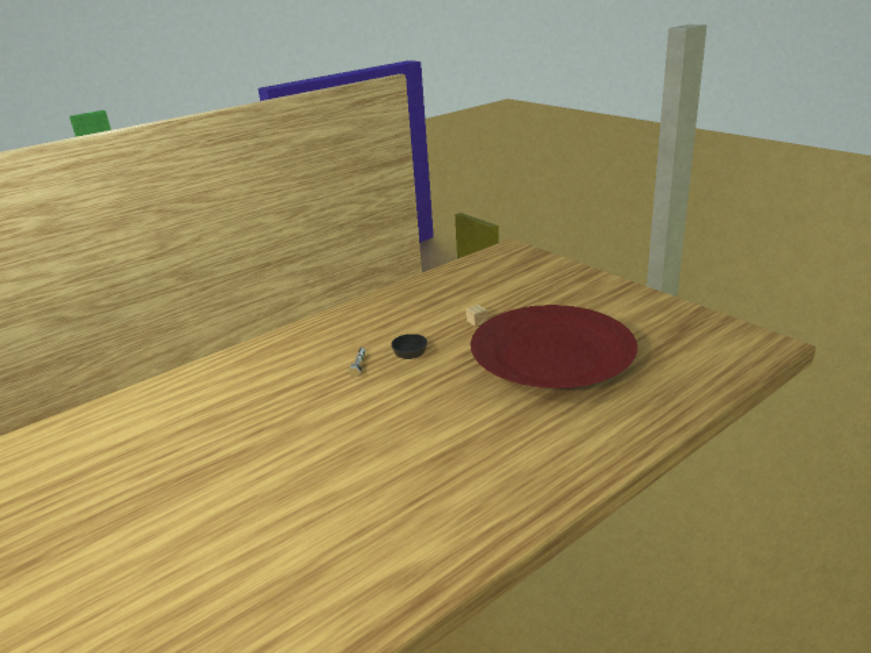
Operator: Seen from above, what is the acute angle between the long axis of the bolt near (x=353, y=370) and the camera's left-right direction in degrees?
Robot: 84
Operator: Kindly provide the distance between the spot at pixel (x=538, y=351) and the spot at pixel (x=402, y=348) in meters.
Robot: 0.189
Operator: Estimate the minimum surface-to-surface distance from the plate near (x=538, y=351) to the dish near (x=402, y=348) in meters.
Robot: 0.063
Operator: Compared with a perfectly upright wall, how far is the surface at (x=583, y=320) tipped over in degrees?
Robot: 64
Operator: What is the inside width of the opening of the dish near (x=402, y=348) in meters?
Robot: 0.047
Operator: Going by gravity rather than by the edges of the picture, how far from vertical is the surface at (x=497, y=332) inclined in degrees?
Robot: 64
